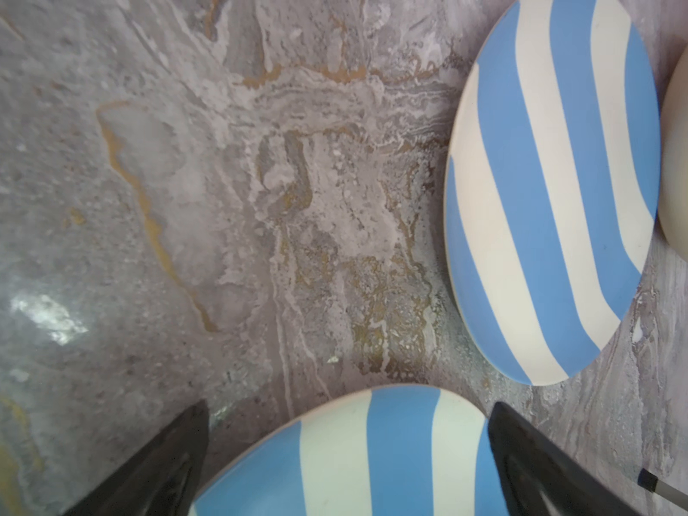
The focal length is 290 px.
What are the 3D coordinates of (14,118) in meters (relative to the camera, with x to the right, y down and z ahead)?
(-0.081, -0.032, 0.072)

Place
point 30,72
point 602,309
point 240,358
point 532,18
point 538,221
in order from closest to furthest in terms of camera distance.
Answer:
point 30,72 → point 240,358 → point 532,18 → point 538,221 → point 602,309

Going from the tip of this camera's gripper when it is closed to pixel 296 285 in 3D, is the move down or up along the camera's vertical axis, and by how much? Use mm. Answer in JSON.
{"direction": "up", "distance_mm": 40}

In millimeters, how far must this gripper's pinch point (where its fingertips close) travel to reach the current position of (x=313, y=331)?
32

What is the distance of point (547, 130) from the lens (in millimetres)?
152

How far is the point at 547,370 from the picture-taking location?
171 mm

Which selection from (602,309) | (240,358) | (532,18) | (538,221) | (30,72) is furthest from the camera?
(602,309)

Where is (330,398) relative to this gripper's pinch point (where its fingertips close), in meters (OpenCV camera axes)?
(-0.006, 0.005, 0.025)

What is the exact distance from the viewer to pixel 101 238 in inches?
3.22

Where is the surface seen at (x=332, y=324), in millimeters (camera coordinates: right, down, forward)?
(-5, 24, 116)

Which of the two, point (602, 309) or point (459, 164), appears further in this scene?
point (602, 309)

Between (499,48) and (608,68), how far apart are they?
103mm

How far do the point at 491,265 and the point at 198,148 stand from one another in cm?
13.7

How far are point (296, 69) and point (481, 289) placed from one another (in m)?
0.122

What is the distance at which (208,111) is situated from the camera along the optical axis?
8.9 cm

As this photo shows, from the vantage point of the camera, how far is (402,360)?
13.5cm

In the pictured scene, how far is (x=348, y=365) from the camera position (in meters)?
0.122

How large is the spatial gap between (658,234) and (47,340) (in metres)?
0.384

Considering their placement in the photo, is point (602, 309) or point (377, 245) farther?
point (602, 309)

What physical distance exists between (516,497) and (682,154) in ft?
0.787

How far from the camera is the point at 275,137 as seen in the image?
0.098m

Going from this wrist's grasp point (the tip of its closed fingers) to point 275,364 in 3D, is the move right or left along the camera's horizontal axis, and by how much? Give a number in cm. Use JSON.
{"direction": "left", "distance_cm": 2.6}

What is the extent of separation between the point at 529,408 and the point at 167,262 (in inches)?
8.57

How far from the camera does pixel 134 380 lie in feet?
0.294

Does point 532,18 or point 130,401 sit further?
point 532,18

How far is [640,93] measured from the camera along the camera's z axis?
7.16 inches

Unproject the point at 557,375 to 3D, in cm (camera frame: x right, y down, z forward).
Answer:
(13.0, 6.6, 17.5)
